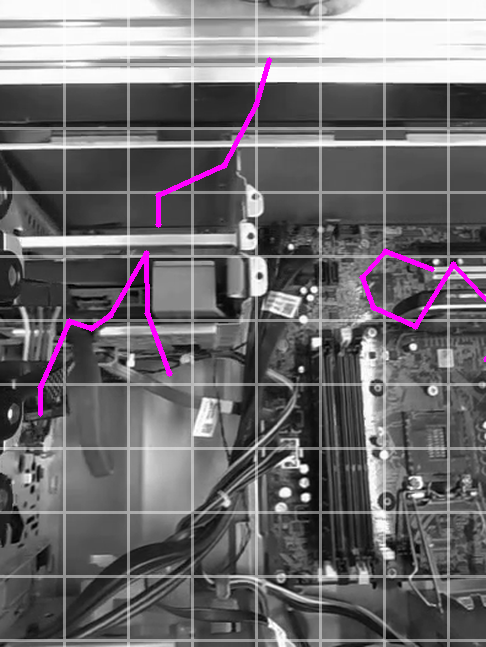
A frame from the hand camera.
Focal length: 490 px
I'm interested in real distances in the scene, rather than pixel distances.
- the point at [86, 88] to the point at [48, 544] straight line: 11.1 inches
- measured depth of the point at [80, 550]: 13.1 inches
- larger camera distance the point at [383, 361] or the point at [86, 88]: the point at [383, 361]
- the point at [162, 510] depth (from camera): 13.4 inches
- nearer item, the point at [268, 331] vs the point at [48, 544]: the point at [268, 331]
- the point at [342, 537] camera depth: 12.5 inches
